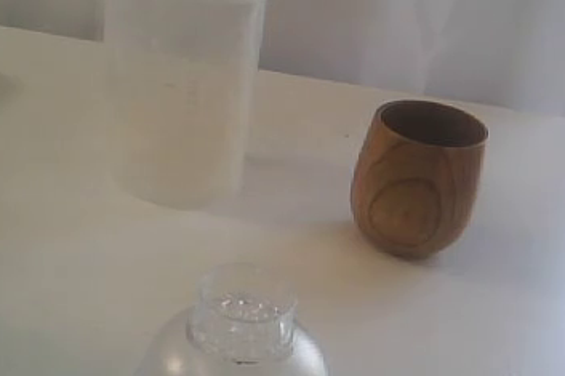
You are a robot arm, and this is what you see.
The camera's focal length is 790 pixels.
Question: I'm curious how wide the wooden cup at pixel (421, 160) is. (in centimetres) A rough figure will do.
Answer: Looks like 7 centimetres.

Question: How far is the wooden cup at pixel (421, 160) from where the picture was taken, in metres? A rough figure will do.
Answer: About 0.44 metres from the camera.

